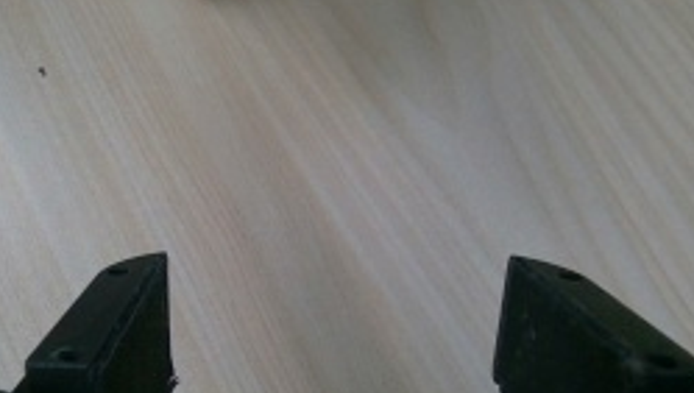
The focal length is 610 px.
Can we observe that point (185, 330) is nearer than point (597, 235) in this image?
Yes

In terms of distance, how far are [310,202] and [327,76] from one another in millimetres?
43

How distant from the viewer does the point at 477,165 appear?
0.202 meters

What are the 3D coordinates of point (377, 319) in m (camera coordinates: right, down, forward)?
(0.009, 0.038, 0.187)

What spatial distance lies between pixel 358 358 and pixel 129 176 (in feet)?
0.301

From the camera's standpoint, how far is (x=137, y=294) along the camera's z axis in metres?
0.083

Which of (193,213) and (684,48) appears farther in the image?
(684,48)

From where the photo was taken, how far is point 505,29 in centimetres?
21.5

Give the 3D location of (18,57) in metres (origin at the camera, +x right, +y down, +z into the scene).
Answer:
(-0.109, -0.046, 0.193)

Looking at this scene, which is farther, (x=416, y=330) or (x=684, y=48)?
(x=684, y=48)

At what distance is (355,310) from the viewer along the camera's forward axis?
18.7cm

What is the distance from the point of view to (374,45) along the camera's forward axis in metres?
0.208

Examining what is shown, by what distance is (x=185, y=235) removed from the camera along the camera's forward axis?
0.611 feet

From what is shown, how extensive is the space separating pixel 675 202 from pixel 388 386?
109mm

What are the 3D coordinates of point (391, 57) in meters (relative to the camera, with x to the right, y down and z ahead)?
(0.014, -0.046, 0.208)

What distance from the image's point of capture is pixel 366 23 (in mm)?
210

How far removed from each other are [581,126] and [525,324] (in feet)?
0.424

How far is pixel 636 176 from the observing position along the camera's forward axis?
207 mm

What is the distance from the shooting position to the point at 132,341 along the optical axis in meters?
0.076

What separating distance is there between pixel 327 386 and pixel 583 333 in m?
0.113

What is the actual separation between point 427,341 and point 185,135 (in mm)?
101
